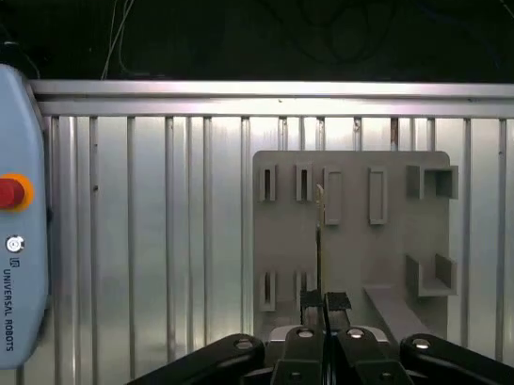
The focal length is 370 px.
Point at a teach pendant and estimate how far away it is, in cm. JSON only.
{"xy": [18, 263], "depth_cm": 35.5}
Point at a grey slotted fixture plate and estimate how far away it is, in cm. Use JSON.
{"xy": [357, 258], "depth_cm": 39.2}
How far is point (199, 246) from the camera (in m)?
0.394
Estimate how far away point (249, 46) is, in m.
1.197
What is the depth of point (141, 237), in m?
0.392
